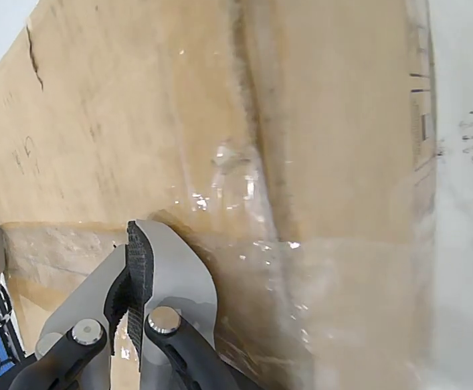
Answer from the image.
the point at (434, 22) range from camera	7in.
camera depth of the point at (446, 79)	7in.
the point at (452, 376) distance from lens	9in.
distance from camera to the point at (440, 380)	9in.
point-to-point distance the point at (440, 380)–the point at (446, 79)	7in.
range the point at (464, 340) to the point at (471, 189)	4in.
